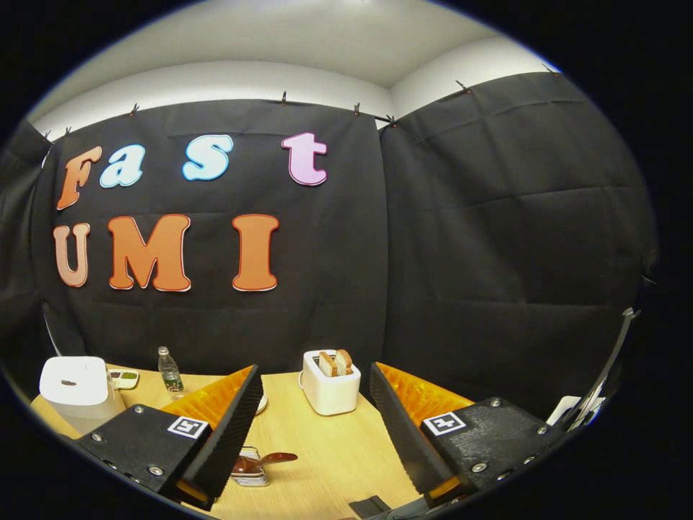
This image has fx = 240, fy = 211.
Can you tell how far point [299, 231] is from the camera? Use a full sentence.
The estimated depth of point [299, 231] from the camera is 33.2 inches.

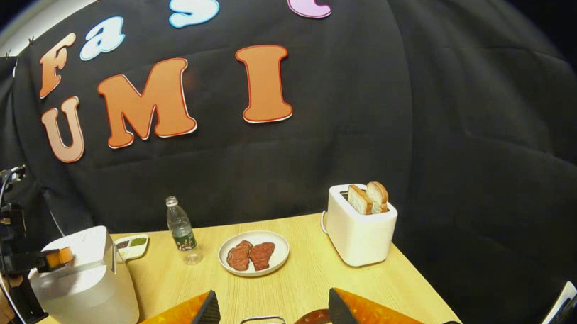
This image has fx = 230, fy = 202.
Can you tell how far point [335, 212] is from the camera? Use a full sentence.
The estimated depth of point [335, 212] from the camera is 21.5 inches.

